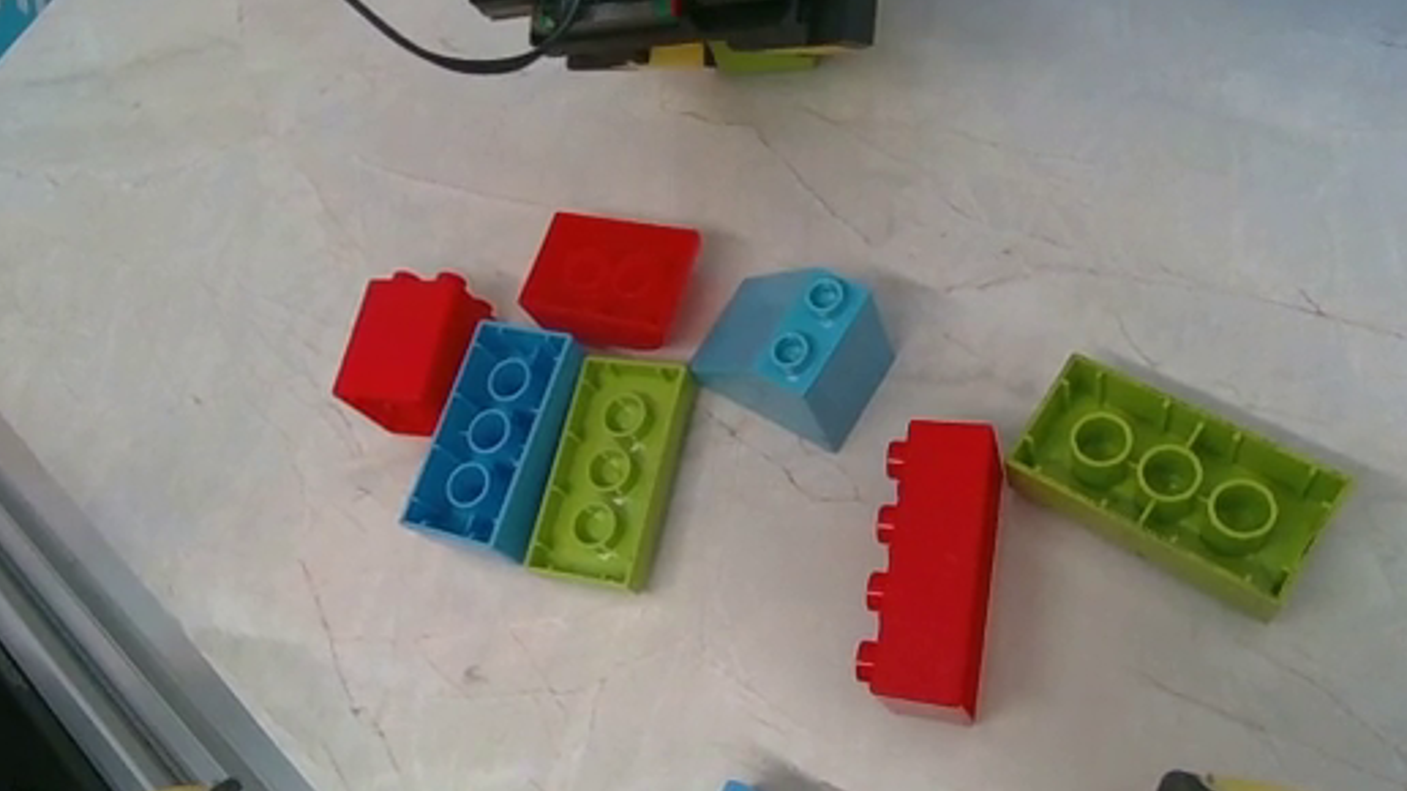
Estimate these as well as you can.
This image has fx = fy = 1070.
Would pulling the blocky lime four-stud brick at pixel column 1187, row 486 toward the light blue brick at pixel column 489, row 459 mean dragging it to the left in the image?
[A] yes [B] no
A
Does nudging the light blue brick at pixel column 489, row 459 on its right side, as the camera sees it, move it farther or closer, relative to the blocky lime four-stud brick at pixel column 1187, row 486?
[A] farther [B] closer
A
